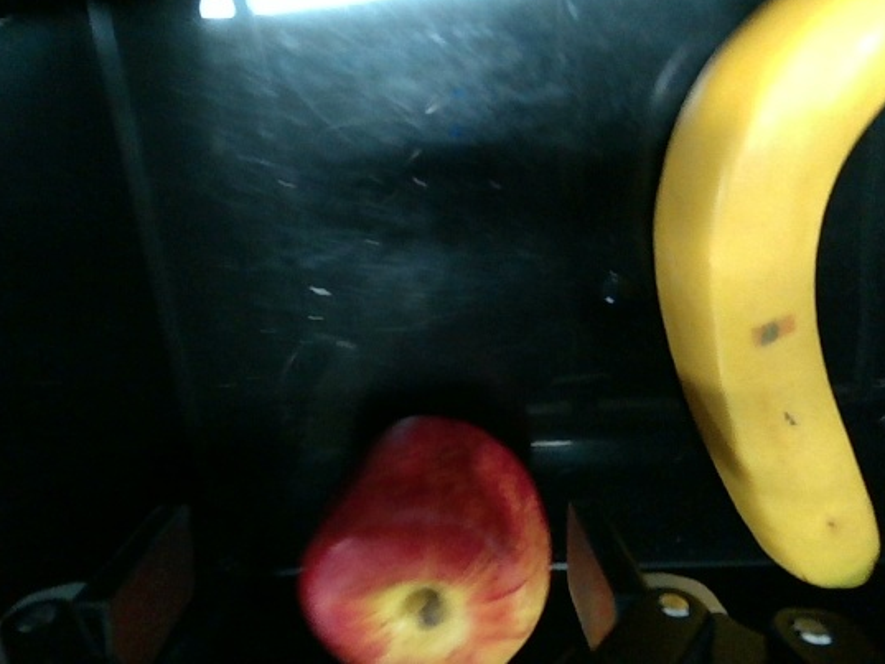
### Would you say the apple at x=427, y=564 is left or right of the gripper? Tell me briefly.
Right, no doubt.

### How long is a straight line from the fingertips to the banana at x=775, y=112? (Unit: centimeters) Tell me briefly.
13.8 cm, roughly.

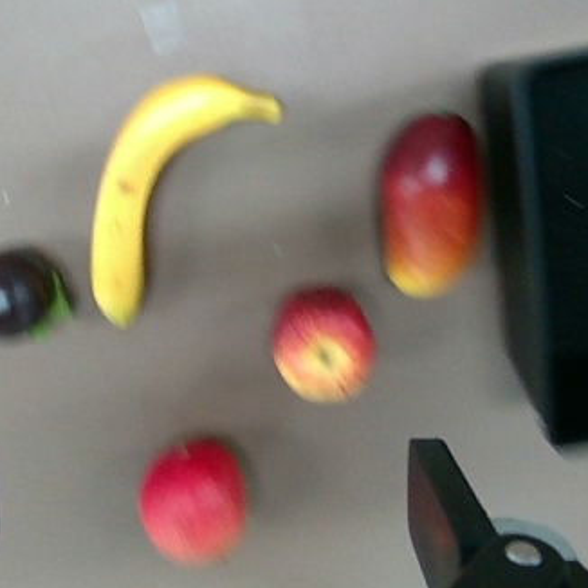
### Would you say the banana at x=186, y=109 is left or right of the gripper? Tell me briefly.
Left, no doubt.

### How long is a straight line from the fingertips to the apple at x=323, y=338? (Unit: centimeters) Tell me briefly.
28.7 cm, roughly.

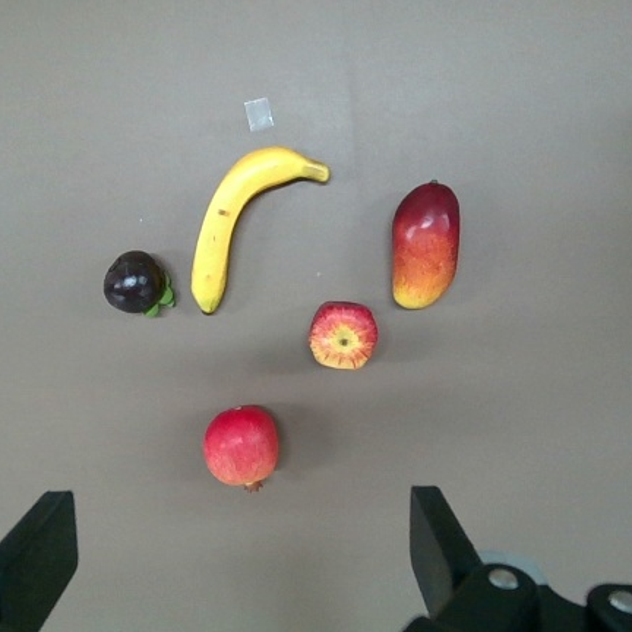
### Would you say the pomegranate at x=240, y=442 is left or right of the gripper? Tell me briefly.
Left, no doubt.

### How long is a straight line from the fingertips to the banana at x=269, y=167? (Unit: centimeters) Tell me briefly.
41.7 cm, roughly.

